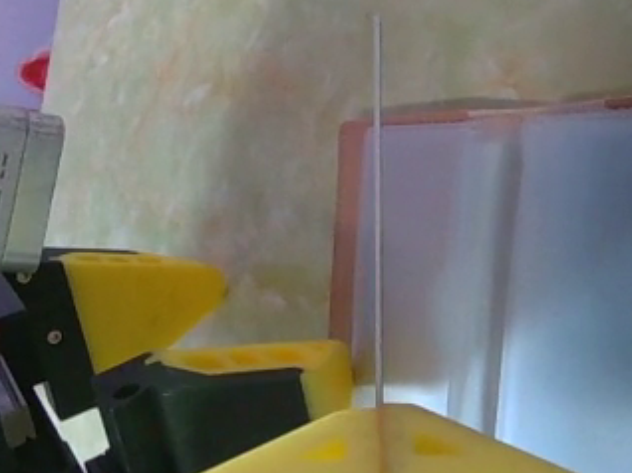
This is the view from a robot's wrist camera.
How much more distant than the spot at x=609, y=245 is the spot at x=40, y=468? About 0.034 m
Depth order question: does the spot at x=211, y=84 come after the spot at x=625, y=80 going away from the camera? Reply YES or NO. YES
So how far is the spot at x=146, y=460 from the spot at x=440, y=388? About 0.074 m
